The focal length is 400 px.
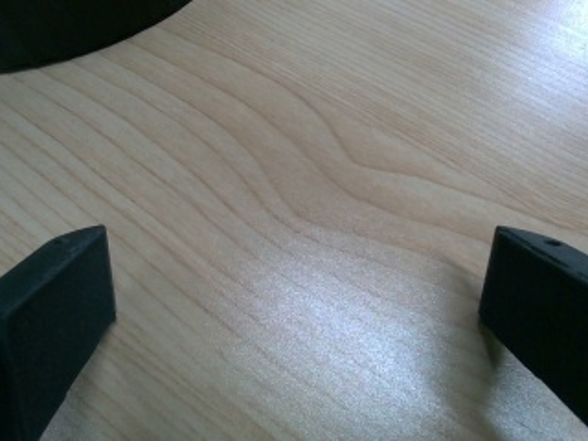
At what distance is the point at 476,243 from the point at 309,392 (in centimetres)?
6.0

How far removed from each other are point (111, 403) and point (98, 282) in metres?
0.03

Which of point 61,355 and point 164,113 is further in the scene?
point 164,113

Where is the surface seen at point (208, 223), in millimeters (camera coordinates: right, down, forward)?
(-24, 1, 108)

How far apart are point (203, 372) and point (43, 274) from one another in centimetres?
4.4

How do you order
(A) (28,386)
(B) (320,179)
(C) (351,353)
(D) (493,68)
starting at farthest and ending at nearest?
(D) (493,68) > (B) (320,179) > (C) (351,353) > (A) (28,386)

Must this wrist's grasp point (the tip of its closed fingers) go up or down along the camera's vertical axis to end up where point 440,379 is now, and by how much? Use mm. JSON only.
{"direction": "down", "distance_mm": 28}

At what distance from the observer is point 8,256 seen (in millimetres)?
99

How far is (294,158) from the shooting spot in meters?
0.12

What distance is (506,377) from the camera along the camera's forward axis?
9.6cm

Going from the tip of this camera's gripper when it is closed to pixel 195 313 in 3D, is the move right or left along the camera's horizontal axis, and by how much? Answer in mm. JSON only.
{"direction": "left", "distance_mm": 23}

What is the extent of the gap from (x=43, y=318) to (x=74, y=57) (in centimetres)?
10.9

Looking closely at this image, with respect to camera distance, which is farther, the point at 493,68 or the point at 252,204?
the point at 493,68

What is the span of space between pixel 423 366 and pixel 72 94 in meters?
0.13

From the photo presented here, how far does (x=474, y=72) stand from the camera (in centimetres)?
14.1

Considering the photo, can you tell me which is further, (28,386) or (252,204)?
(252,204)

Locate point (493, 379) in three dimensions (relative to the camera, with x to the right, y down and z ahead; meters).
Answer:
(0.046, 0.037, 0.096)

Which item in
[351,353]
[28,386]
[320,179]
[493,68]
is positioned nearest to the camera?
[28,386]

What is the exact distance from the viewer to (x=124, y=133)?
12.0 centimetres

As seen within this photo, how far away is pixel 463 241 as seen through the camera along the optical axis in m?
0.11

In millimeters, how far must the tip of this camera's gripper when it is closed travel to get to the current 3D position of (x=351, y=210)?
20

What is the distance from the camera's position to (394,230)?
11.1 cm

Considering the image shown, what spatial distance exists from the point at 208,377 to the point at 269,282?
0.03 m

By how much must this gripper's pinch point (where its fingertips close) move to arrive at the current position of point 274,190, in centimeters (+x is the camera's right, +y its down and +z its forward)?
(-0.5, -1.7, 0.2)

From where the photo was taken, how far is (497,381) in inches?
3.76

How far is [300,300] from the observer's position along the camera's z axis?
0.330ft

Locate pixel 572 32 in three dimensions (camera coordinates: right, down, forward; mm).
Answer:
(101, -69, 154)
